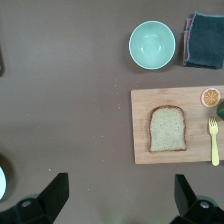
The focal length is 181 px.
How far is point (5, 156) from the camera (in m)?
0.602
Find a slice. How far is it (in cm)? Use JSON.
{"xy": [167, 128], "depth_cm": 55.2}
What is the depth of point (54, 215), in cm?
12.5
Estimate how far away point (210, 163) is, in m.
0.590
